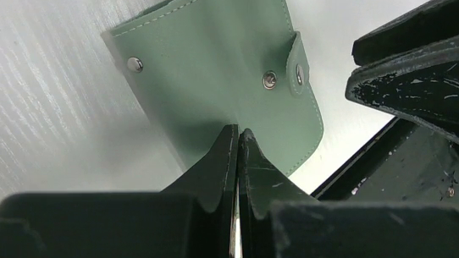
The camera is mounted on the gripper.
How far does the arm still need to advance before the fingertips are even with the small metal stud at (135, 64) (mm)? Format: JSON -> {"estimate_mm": 11}
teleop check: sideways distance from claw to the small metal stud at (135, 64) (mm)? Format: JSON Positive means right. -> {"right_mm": -40}
